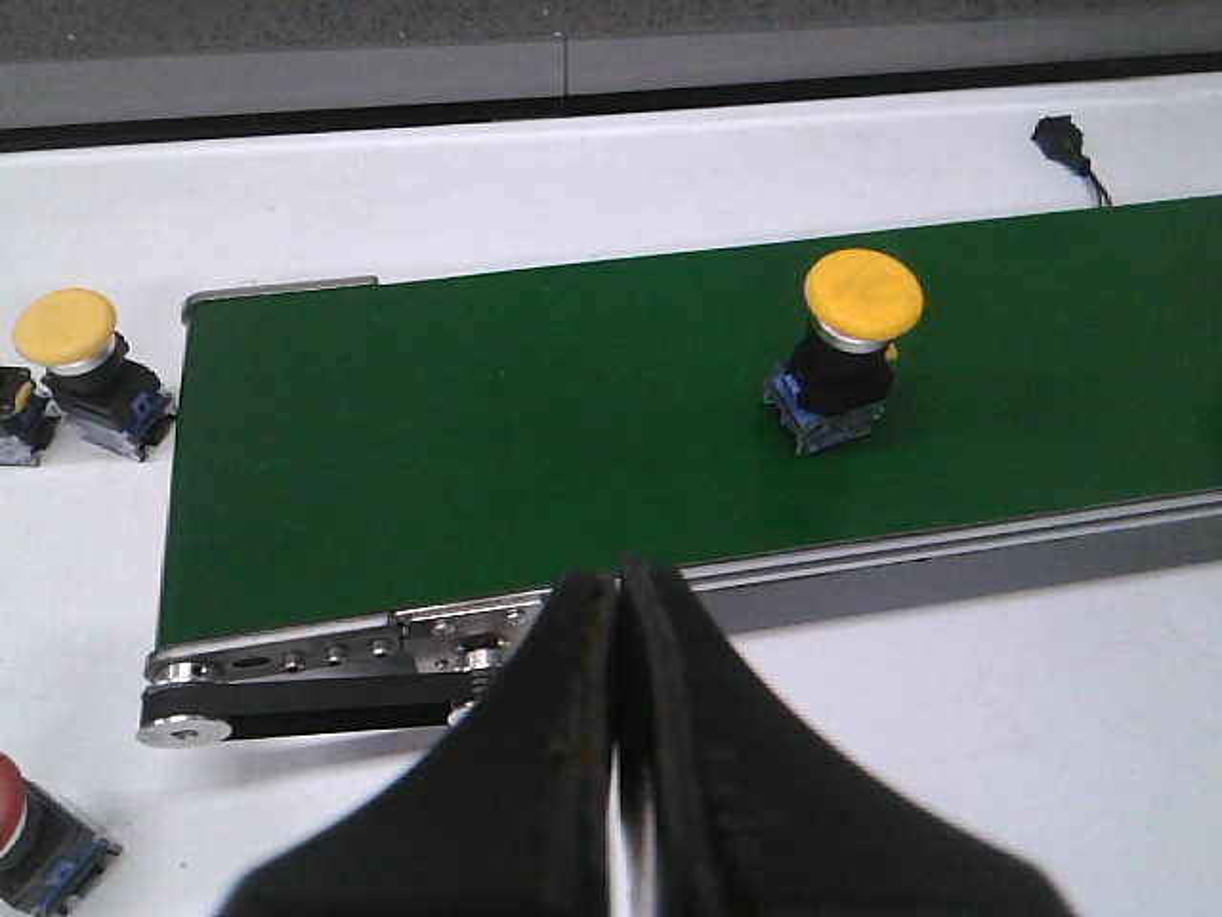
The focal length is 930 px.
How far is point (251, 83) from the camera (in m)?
0.524
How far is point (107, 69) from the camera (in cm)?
50.3
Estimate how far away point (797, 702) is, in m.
0.374
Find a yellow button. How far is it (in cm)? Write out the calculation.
Position in the image: (863, 295)
Endpoints: (806, 295), (923, 295)
Span in the image = 923 - 806 = 117 px
True span ≈ 3.7 cm
Depth = focal length × true span / span in the image = 930 × 3.7 / 117 = 29.4 cm
